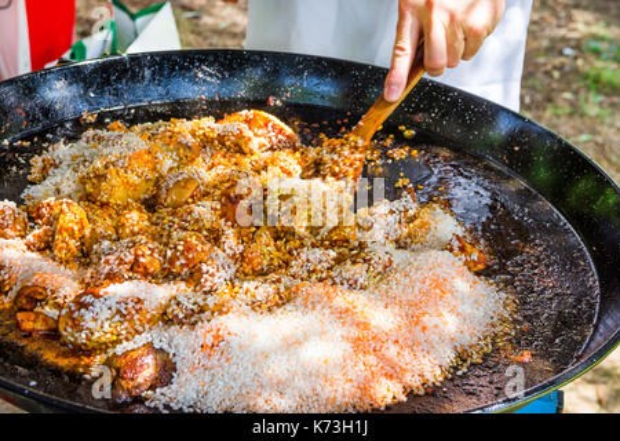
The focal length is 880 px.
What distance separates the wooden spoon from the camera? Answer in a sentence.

The picture puts the wooden spoon at a depth of 87.8 centimeters.

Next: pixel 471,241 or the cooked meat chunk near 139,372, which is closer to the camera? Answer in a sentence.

Between pixel 471,241 and the cooked meat chunk near 139,372, the lens is nearest to the cooked meat chunk near 139,372.

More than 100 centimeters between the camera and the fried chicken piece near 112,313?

no

